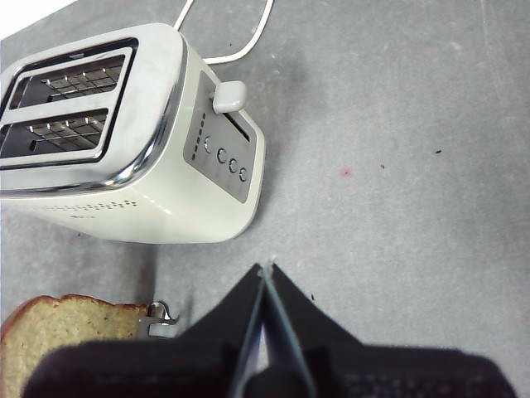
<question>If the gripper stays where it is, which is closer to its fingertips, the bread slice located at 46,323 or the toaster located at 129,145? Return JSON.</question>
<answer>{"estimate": "toaster"}</answer>
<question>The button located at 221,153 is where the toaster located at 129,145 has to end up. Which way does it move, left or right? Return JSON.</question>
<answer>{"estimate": "right"}</answer>
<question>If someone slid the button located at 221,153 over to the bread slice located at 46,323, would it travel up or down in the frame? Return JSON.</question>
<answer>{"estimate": "down"}</answer>
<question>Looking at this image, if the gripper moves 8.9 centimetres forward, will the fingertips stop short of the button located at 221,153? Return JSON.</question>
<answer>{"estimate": true}</answer>
